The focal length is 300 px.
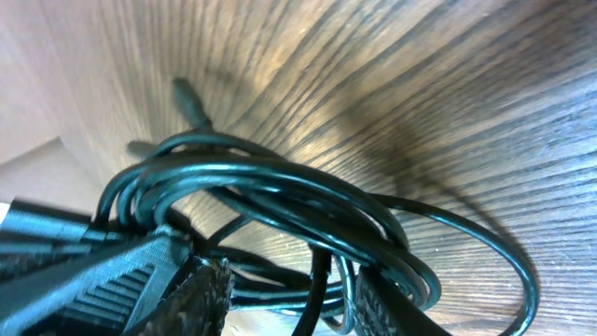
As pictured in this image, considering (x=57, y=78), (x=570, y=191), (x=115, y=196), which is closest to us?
(x=570, y=191)

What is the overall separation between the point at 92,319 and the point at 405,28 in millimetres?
157

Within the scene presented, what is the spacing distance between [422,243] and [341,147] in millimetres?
59

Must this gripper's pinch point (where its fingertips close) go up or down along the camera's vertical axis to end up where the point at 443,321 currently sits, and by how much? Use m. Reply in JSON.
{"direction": "down", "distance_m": 0.053}

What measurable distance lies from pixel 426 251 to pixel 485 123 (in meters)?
0.07

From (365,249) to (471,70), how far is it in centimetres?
6.0

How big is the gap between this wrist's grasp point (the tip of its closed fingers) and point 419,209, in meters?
0.06

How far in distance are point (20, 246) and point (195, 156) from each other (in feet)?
0.25

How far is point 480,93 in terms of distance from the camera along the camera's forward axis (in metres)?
0.09

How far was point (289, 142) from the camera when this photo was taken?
6.24 inches

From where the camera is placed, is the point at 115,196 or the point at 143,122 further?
the point at 143,122

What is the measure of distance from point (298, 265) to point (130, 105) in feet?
0.69

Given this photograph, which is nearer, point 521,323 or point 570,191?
point 570,191

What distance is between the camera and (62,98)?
451 millimetres

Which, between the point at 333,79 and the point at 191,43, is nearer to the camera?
the point at 333,79

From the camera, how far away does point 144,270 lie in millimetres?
117

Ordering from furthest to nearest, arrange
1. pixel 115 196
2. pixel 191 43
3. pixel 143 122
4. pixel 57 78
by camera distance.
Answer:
pixel 57 78 > pixel 143 122 > pixel 191 43 > pixel 115 196

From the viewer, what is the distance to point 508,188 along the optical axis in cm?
9.9

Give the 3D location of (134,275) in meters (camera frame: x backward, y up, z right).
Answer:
(-0.116, -0.042, -0.062)

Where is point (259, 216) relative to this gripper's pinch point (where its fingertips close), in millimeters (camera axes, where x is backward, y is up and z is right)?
(0, 19, -11)

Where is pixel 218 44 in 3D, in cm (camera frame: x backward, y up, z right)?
(-14.7, 5.9, -3.8)

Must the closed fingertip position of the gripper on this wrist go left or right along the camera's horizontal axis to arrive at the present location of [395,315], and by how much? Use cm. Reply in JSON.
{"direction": "right", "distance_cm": 2.1}

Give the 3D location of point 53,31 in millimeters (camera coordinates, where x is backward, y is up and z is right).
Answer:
(-289, 131, -234)

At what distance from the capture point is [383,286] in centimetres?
7.6

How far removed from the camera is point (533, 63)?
0.07 m

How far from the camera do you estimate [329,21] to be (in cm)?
10.3

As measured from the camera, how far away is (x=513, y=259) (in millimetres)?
111
